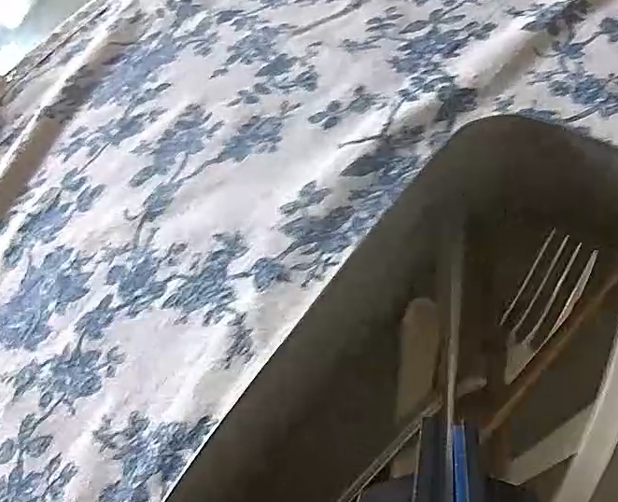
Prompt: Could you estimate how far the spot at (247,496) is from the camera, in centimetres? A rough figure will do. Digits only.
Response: 16

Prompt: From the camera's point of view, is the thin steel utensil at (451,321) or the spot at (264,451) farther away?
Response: thin steel utensil at (451,321)

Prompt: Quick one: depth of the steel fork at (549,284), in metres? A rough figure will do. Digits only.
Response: 0.19

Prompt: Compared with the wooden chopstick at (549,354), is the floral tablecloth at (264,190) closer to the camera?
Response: no

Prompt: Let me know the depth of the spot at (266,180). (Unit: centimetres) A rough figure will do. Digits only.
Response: 27

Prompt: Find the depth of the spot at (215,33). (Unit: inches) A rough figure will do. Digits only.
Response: 14

